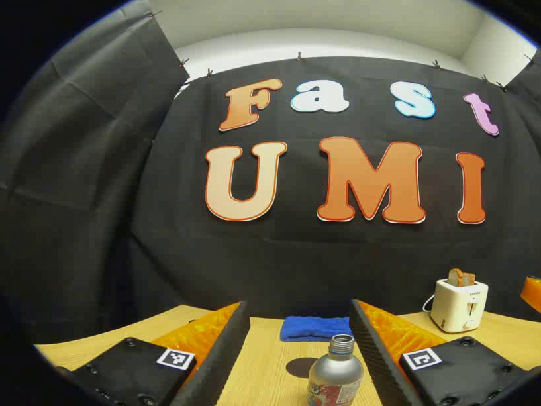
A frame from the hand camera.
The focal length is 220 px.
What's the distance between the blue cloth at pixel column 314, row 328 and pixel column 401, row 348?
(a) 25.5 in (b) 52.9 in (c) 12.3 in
a
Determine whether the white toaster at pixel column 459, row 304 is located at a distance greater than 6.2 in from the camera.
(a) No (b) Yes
b
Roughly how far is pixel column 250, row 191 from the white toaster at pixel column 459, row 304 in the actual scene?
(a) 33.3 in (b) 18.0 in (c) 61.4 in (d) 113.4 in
a
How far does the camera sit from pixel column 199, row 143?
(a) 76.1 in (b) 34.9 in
b
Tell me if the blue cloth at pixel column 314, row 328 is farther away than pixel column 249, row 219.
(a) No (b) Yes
a
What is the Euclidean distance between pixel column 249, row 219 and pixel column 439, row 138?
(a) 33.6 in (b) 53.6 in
a
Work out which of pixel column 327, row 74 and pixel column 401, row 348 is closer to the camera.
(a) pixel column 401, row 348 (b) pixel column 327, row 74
a
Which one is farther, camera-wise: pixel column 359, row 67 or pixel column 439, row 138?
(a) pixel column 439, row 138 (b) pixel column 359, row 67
b
